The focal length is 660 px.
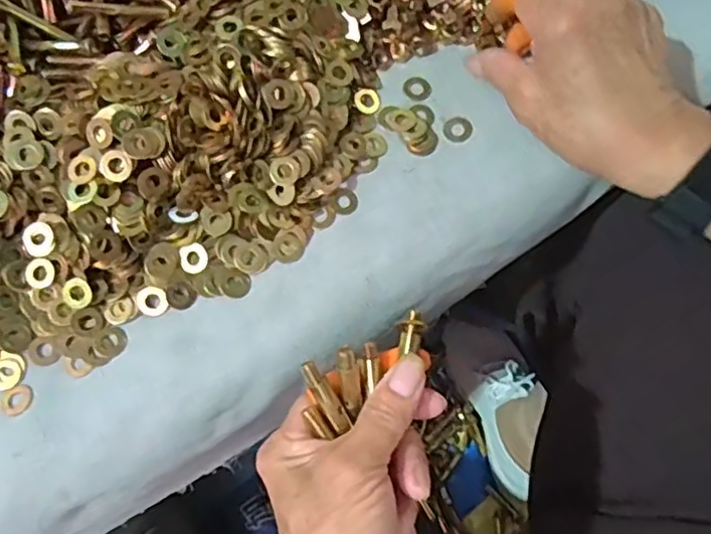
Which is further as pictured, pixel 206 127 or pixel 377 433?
pixel 206 127

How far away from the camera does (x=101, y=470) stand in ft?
1.128

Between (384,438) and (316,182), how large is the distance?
15.8 cm

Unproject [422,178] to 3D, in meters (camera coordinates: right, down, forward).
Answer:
(0.040, -0.052, 0.387)

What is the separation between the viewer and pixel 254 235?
37.1cm

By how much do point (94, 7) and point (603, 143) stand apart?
0.289 meters

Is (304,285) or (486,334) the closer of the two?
(304,285)

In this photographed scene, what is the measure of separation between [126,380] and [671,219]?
0.288 m

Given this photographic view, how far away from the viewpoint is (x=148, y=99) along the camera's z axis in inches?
14.04

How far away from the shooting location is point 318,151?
0.372 metres

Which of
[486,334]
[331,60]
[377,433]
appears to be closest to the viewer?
[377,433]

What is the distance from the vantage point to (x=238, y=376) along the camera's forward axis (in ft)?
1.151

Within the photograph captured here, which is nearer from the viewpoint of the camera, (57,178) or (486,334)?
(57,178)

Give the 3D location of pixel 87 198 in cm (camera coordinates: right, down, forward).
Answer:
(-14.3, -3.7, 34.6)

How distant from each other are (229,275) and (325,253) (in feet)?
0.181

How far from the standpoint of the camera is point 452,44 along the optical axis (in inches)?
16.47

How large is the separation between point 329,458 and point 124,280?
164 mm

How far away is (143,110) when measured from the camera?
1.171ft

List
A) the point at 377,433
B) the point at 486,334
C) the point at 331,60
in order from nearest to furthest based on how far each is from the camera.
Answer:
the point at 377,433, the point at 331,60, the point at 486,334

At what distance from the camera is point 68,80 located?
0.364 m

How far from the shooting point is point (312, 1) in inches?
15.29

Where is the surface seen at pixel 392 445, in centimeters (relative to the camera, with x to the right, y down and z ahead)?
(1.6, 7.8, 28.7)

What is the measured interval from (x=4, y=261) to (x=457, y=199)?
0.831ft
